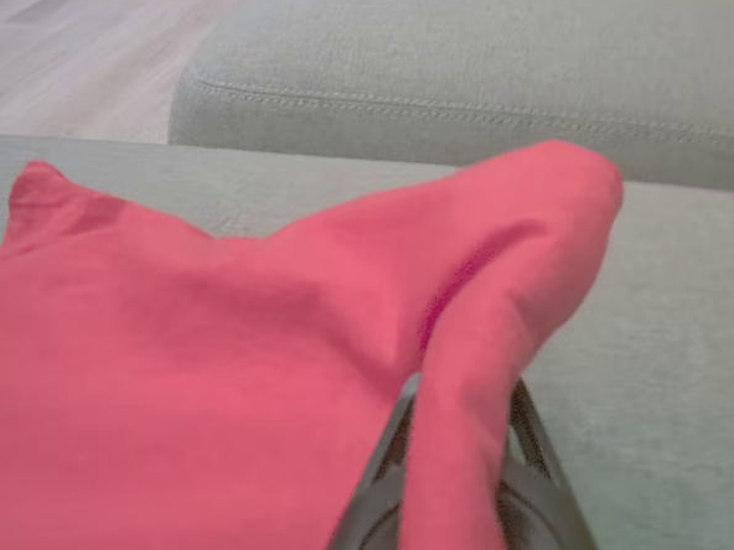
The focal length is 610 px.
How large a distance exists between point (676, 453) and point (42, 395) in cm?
15.9

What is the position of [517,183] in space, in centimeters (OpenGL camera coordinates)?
(2.8, 1.7, -11.2)

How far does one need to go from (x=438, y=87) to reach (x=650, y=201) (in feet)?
0.69

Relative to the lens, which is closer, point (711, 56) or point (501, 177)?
point (501, 177)

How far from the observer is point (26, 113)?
1237 millimetres

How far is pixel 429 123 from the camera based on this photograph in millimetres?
439

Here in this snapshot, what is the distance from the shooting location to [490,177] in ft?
0.38

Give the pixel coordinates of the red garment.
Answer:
[133,441]

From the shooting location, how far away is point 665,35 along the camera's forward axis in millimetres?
444

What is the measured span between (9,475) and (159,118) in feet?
3.74

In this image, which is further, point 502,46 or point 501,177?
point 502,46

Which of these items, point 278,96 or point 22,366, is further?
point 278,96

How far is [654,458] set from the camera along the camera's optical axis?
157mm

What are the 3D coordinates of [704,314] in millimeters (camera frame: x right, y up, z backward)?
(120, -13, -203)

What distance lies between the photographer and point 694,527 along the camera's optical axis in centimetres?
14.1

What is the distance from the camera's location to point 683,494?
14.8 centimetres

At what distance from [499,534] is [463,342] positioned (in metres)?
0.03

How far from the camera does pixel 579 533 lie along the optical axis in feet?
0.21
